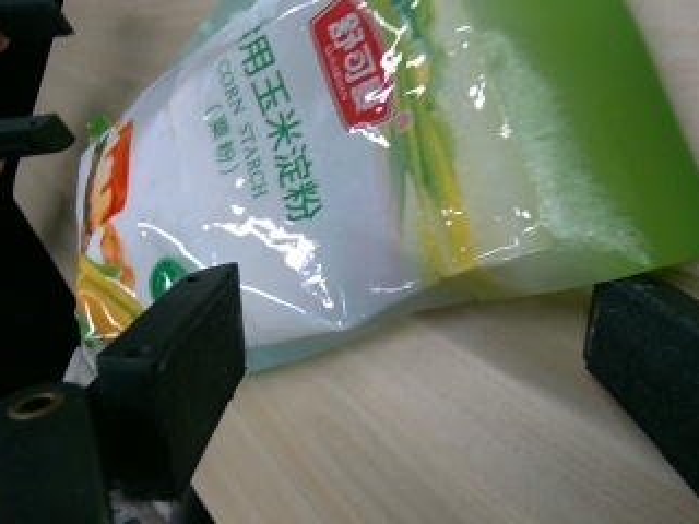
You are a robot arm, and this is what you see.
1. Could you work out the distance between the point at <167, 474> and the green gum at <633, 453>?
no green gum in view
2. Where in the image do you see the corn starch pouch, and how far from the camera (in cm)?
<370, 164>, 12.8 centimeters
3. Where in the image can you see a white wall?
no white wall in this image
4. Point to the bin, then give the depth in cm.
no bin in view
